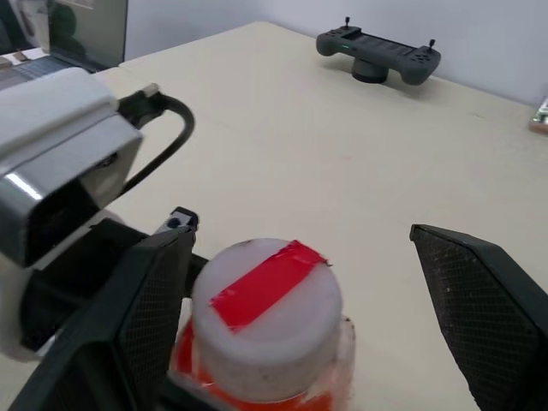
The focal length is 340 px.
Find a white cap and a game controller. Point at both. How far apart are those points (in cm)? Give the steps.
White cap: at (269, 361), depth ≈ 8.5 cm
Game controller: at (378, 55), depth ≈ 54.1 cm
Gap in the image plane ≈ 33.4 cm
Depth gap = 54.1 − 8.5 = 45.6 cm
Distance = √(gap in the image plane² + depth gap²) = √(33.4² + 45.6²) = 56.5 cm
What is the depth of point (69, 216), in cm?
10.4
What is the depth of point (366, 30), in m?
0.65
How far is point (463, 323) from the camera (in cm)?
7.5
